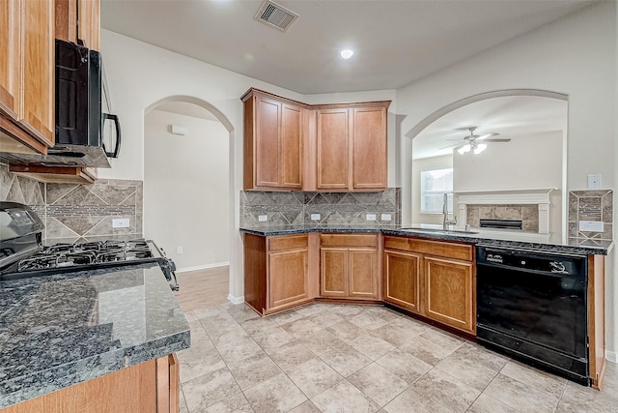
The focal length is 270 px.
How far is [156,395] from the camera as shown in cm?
66

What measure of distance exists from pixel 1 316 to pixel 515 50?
383cm

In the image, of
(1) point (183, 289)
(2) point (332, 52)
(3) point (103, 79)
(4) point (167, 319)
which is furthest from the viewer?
(1) point (183, 289)

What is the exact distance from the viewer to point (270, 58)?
9.74 ft

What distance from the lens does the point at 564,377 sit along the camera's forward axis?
1.87 meters

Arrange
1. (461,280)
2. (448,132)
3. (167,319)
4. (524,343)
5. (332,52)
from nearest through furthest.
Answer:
(167,319), (524,343), (461,280), (332,52), (448,132)

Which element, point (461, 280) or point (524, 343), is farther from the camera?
point (461, 280)

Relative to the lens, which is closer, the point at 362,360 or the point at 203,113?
the point at 362,360

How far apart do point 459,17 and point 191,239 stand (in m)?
4.72

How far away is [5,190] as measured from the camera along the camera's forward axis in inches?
58.0

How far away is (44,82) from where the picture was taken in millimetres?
829

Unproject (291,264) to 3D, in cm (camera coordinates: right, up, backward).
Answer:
(-20, -66, -305)

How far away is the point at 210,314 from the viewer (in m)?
2.94

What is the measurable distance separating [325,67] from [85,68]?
262 centimetres

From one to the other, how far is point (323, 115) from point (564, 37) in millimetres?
2383

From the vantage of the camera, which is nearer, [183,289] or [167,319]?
[167,319]

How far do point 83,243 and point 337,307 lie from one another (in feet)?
8.17

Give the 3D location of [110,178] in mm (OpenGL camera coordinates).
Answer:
(-1837, 259, -2496)

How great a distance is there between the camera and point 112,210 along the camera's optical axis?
97.7 inches

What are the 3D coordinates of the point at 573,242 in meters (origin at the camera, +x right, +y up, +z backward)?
(1.96, -0.27, -2.00)

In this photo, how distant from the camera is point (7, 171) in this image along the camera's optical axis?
1.52 m

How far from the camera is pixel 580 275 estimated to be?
1791 mm

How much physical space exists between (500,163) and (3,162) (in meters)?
7.89
